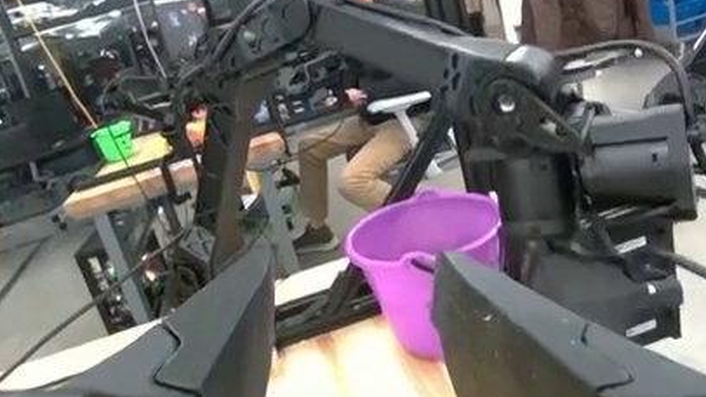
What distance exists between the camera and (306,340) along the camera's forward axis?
2.292 feet

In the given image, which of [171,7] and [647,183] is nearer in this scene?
[647,183]

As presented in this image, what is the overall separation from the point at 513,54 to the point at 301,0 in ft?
0.56

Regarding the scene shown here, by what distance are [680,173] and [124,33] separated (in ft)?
14.31

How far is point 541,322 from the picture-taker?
0.08 metres

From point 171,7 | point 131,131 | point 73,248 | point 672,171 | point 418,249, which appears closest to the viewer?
point 672,171

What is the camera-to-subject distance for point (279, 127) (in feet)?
6.49

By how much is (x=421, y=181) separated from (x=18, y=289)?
361.5 centimetres

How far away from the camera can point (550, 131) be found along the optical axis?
38.9 centimetres

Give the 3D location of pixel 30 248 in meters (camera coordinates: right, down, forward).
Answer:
(-2.522, 0.389, 4.207)

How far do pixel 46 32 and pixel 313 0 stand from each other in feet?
14.29

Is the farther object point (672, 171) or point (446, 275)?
point (672, 171)

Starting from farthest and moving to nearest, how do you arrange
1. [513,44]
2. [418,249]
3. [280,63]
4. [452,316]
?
[418,249] → [280,63] → [513,44] → [452,316]

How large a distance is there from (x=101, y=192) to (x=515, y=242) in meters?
1.64

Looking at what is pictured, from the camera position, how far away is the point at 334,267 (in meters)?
0.86

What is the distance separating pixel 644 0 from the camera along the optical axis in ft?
10.06

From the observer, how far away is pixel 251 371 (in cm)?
8.1

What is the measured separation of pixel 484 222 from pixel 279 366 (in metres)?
0.29

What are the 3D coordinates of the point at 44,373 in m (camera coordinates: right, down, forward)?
(-0.444, 0.252, 0.780)

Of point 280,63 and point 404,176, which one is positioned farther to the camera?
point 404,176

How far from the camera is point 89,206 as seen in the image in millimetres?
1772

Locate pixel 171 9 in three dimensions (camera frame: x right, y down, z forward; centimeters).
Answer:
(-85.4, -88.7, 255.4)

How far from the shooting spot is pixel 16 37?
3.97 metres
